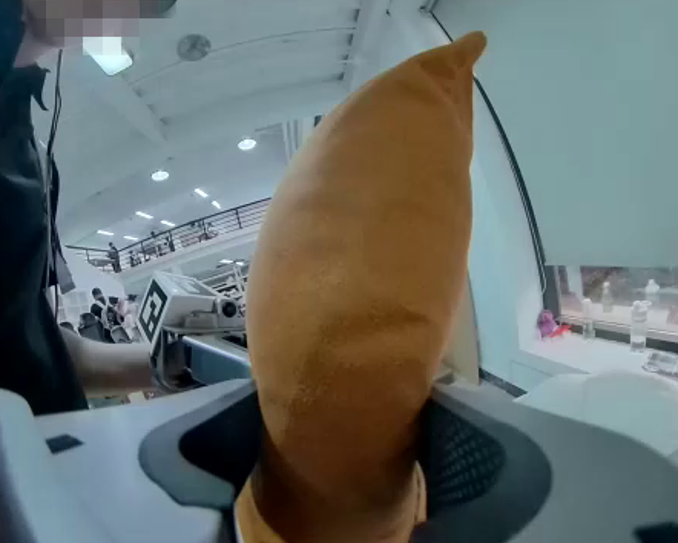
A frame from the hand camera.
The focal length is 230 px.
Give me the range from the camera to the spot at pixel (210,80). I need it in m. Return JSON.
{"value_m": 1.52}

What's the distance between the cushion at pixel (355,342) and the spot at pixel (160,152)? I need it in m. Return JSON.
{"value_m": 2.78}

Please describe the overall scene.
A plump, orange-brown, pillow-like object stands upright between the jaws of a gripper in a large, bright indoor space. A person in dark clothing is at the left, with a railed upper level and other people in the background. At the right, clear bottles and a few small items rest on a ledge by a window.

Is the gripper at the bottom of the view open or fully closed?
Open, around an object.

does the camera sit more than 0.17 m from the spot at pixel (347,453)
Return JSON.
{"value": false}

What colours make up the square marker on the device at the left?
Black and white.

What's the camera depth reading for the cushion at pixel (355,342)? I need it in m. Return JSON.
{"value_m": 0.08}

